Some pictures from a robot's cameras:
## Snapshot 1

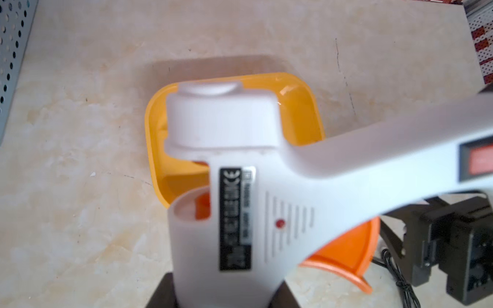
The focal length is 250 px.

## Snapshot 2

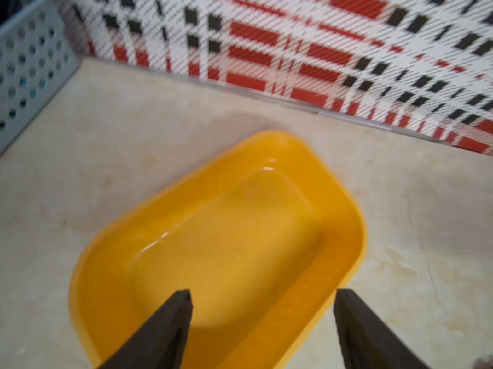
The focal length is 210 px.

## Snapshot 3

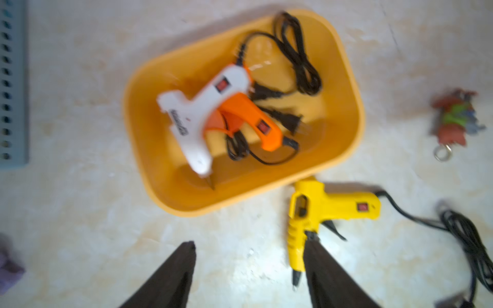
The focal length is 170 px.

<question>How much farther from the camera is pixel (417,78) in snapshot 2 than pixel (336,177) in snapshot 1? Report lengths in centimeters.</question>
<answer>25.3 cm</answer>
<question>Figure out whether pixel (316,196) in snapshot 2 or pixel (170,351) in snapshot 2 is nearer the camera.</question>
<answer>Pixel (170,351) in snapshot 2</answer>
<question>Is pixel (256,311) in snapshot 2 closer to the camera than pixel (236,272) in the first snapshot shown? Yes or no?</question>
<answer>No</answer>
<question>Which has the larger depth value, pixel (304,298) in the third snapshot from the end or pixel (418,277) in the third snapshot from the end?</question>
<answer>Pixel (304,298) in the third snapshot from the end</answer>
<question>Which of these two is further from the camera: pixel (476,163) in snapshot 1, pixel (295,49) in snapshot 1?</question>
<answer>Pixel (295,49) in snapshot 1</answer>
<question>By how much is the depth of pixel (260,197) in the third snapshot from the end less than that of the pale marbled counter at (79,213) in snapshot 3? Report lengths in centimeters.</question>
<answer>17.9 cm</answer>
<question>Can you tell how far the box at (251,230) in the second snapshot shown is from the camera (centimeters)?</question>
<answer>Roughly 25.6 cm</answer>
